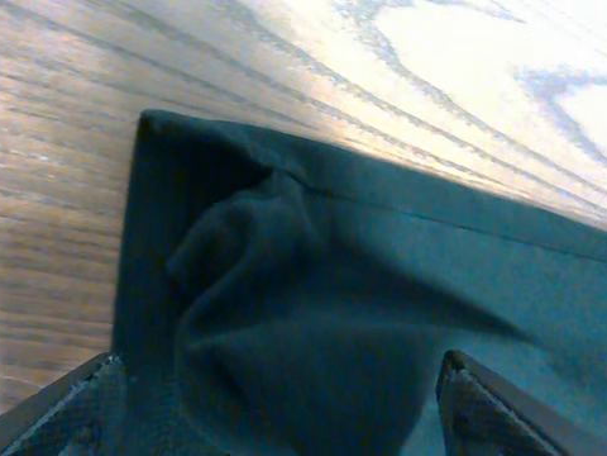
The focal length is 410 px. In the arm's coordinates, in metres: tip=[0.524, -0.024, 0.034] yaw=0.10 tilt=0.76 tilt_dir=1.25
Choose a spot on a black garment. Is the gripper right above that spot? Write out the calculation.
Black garment: at (323, 265)
Where the gripper would land: (230, 361)
Error right in the picture ≈ 0.035 m
Error up in the picture ≈ 0.032 m
Picture right, in the arm's axes = (cos(yaw), sin(yaw)) = (cos(0.10), sin(0.10)) = (0.995, 0.100)
Picture up, in the arm's axes = (-sin(yaw), cos(yaw)) = (-0.100, 0.995)
Move = error right × picture right + error up × picture up = 0.035 × (0.995, 0.100) + 0.032 × (-0.100, 0.995) = (0.032, 0.035) m
New position = tip + move = (0.524, -0.024) + (0.032, 0.035) = (0.556, 0.011) m
Distance to move = √(0.032² + 0.035²) = 0.047 m
Lined up (within 0.02 m)? 0.047 ≥ 0.02, so no
